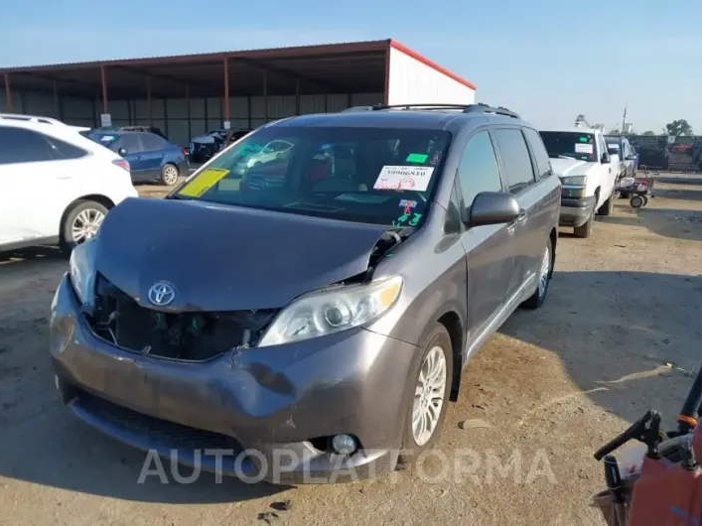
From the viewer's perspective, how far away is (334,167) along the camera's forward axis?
361cm

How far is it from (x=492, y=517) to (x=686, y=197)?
18882 millimetres

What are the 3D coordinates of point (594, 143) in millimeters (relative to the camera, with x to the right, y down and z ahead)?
(4435, -2182, 10691)

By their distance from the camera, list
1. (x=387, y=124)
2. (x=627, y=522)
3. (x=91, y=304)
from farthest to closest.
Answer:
1. (x=387, y=124)
2. (x=91, y=304)
3. (x=627, y=522)

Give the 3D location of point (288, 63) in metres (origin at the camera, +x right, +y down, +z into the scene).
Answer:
(-2.53, -8.08, 23.61)

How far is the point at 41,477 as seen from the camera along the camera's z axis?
279cm

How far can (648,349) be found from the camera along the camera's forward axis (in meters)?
4.73

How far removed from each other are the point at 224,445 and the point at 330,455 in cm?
44

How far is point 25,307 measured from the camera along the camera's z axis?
5.15m

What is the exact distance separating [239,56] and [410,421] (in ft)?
70.3

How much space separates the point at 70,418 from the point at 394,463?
1923mm

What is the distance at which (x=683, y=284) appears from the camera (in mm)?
6926

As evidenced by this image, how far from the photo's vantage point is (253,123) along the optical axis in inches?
1407

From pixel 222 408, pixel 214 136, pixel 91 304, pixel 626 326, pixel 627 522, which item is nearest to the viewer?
pixel 627 522

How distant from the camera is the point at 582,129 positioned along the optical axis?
11.0 meters

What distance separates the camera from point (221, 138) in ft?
90.7

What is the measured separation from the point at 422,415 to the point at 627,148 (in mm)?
20385

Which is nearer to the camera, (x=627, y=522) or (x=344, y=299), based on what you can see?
(x=627, y=522)

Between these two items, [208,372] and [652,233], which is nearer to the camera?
[208,372]

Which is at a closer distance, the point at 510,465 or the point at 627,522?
the point at 627,522

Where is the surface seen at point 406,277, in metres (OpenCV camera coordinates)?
(0.25, 0.06, 2.61)

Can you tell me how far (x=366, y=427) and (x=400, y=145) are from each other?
69.8 inches

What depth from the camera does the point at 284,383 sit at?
2293mm
